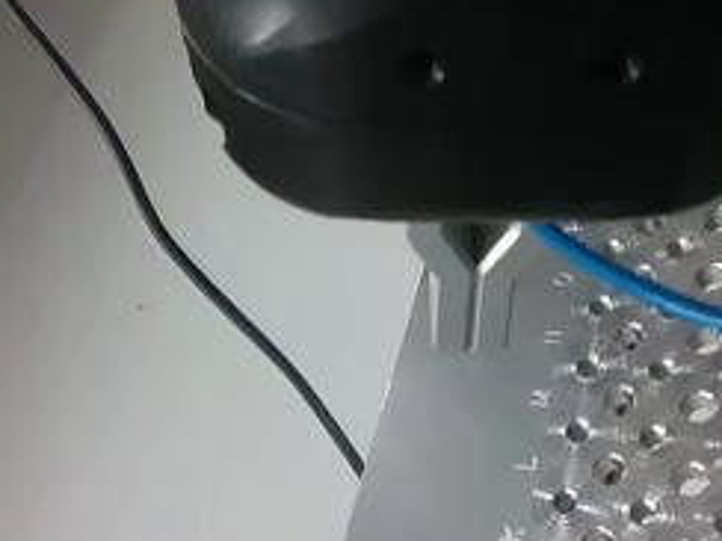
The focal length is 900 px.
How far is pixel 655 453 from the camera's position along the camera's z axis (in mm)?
228

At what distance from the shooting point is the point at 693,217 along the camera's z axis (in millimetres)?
263

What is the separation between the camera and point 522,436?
248 millimetres

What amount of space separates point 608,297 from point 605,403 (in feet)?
0.113

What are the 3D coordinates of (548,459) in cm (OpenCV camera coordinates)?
(5.1, 5.1, 24.0)

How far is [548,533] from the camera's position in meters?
0.228

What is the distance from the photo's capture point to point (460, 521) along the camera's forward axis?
0.242m

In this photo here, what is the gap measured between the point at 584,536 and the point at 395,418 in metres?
0.069

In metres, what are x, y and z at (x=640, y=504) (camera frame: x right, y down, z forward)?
(0.071, 0.059, 0.223)

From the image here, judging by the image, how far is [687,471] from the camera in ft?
0.728

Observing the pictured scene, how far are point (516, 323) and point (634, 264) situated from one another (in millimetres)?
39

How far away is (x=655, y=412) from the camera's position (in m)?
0.234

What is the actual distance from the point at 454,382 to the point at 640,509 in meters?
0.068

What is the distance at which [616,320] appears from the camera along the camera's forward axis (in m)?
0.255

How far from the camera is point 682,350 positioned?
0.790ft

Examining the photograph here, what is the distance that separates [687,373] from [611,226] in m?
0.057

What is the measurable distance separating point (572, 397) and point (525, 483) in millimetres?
28

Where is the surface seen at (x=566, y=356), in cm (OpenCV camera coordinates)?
(5.9, 2.5, 25.6)
